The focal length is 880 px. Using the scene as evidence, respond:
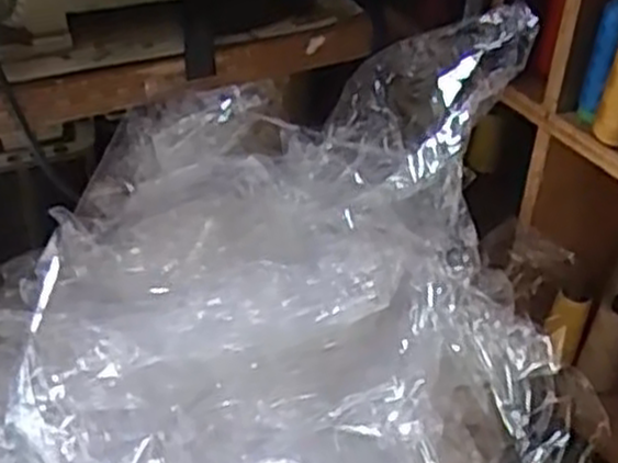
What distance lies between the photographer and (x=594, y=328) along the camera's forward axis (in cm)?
95.1

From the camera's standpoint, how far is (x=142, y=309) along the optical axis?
769 millimetres

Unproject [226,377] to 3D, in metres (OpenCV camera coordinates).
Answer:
(-0.069, 0.124, 0.746)

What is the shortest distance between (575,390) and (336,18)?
1.345 feet

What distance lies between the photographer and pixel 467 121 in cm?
69.5

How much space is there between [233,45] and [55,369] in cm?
32.2

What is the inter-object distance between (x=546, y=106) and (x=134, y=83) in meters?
0.391

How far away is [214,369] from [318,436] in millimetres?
104

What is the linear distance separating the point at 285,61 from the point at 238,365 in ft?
0.951

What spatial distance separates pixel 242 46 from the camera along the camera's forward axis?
0.808 m

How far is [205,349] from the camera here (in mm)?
742

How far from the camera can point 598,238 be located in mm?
981

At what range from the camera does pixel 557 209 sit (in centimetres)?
93.4

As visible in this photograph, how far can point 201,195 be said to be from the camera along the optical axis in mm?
770

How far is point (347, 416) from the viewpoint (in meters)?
0.750

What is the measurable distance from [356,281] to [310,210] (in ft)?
0.238

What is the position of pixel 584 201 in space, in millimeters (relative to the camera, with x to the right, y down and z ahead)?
(299, -33, 938)

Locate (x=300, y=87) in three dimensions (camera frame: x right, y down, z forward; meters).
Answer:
(-0.008, -0.143, 0.874)
